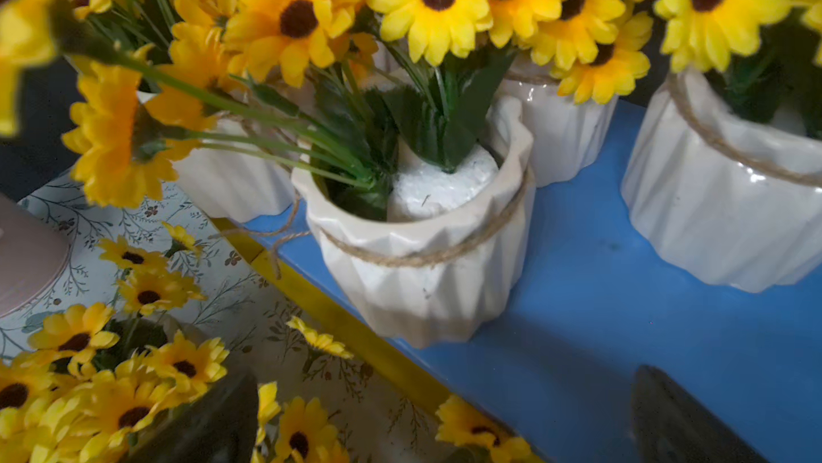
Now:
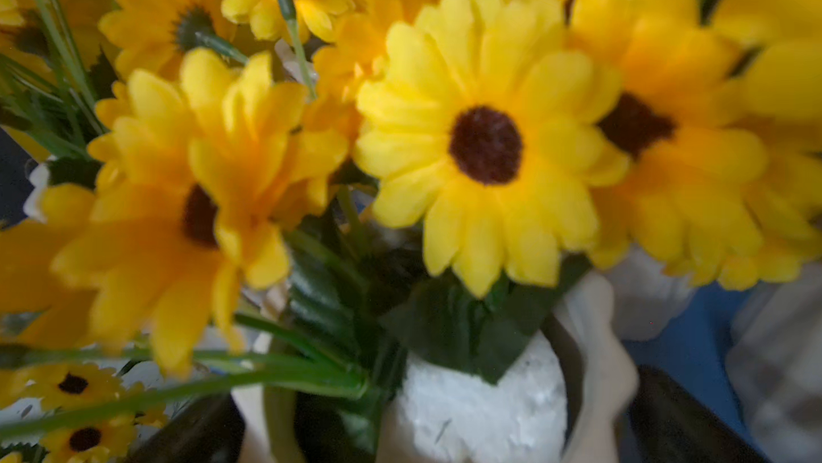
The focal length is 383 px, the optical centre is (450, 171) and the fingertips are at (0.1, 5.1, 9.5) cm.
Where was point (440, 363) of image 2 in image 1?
[420, 153]
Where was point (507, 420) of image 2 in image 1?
[464, 190]
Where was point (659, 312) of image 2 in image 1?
[570, 151]
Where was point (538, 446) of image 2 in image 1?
[480, 189]
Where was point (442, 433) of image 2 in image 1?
[425, 201]
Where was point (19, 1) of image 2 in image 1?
out of view
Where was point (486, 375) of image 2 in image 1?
[449, 160]
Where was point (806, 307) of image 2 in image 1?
[655, 123]
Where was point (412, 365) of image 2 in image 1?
[402, 166]
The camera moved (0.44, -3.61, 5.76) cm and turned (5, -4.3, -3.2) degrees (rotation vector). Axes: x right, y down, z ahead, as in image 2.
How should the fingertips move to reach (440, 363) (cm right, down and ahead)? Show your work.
In image 1: (420, 153)
Lens distortion: small, but non-square pixels can throw off triangulation
Estimated depth ≈ 8.0 cm
Right of the camera ≈ -0.2 cm
Down from the camera ≈ 3.7 cm
Offset = (right, down, depth) − fingertips = (-0.2, 3.7, 8.0) − (0.1, 5.1, 9.5) = (-0.3, -1.4, -1.5) cm
If I closed now, would that point be between the fingertips? no
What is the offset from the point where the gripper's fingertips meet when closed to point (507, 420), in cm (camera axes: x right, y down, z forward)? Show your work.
In image 1: (464, 190)
Lens distortion: small, but non-square pixels can throw off triangulation
Estimated depth ≈ 8.3 cm
Right of the camera ≈ 1.2 cm
Down from the camera ≈ 5.0 cm
Offset = (right, down, depth) − fingertips = (1.2, 5.0, 8.3) − (0.1, 5.1, 9.5) = (1.1, -0.1, -1.2) cm
If I closed now, would that point be between the fingertips? yes
